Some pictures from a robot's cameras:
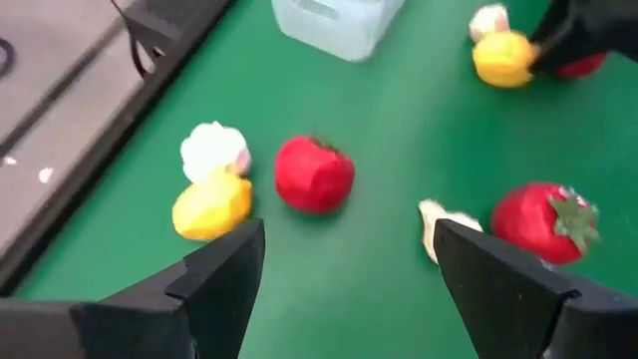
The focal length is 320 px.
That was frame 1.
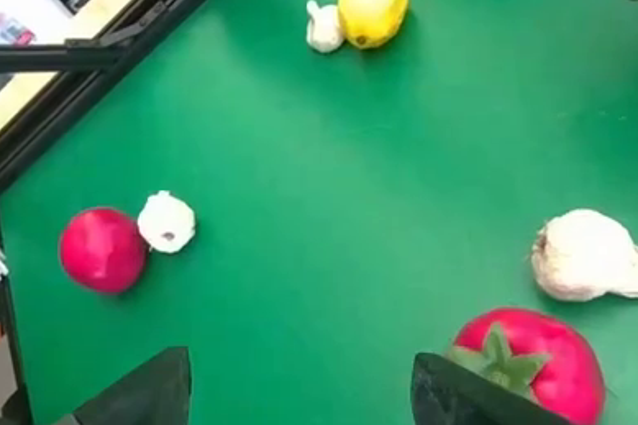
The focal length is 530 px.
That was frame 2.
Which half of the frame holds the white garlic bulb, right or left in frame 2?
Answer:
left
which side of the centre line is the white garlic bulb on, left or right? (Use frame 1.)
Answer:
right
